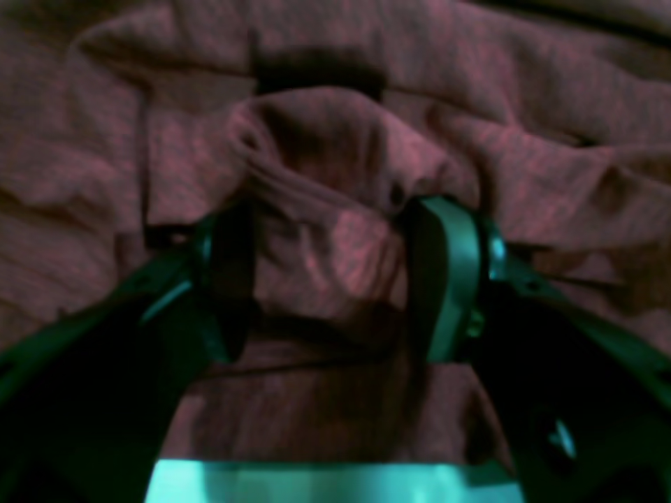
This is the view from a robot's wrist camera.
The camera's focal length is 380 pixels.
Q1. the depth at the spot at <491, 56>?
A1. about 0.107 metres

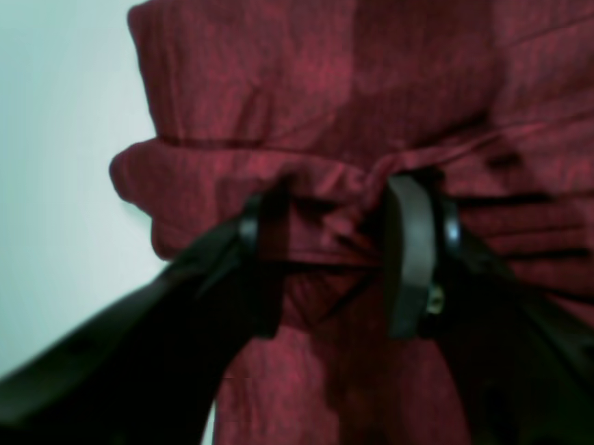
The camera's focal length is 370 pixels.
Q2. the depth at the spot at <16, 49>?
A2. about 0.187 metres

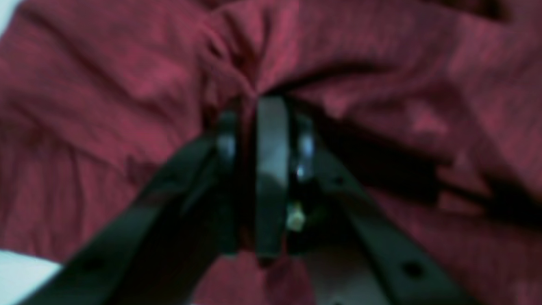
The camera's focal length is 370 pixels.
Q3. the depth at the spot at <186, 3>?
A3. about 0.130 metres

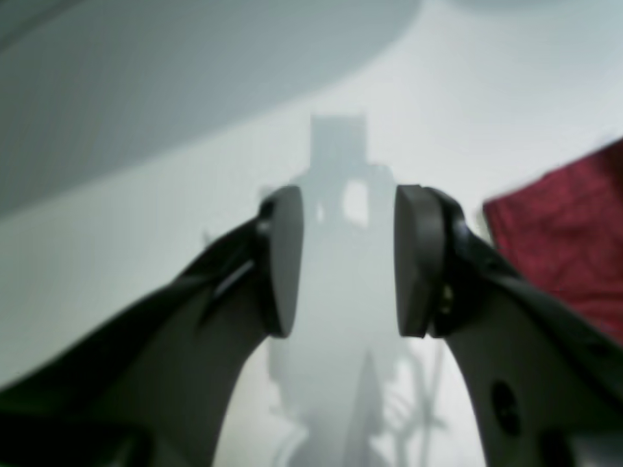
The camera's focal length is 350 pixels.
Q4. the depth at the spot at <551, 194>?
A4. about 0.187 metres

